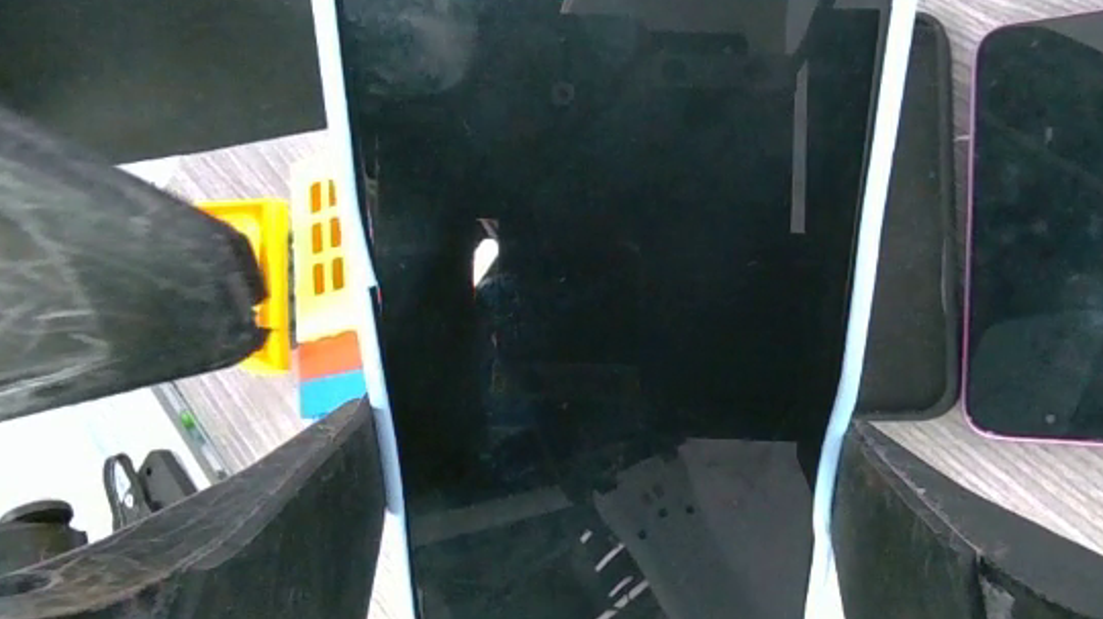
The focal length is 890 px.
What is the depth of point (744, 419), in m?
0.138
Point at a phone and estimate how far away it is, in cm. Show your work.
Pixel: (1089, 82)
Edge pixels: (1083, 15), (1083, 442)
Size in pixels = 442 - 15 = 427 px
Real size ≈ 14.5 cm
Depth = focal length · real size / size in pixels = 890 · 14.5 / 427 = 30.2 cm
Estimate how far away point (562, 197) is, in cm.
12.5
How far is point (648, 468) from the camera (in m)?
0.142
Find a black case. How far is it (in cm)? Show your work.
Pixel: (907, 389)
Edge pixels: (904, 419), (951, 93)
Size in pixels = √((951 - 904)² + (419 - 93)²) = 329 px
Real size ≈ 11.9 cm
Depth = focal length · real size / size in pixels = 890 · 11.9 / 329 = 32.2 cm
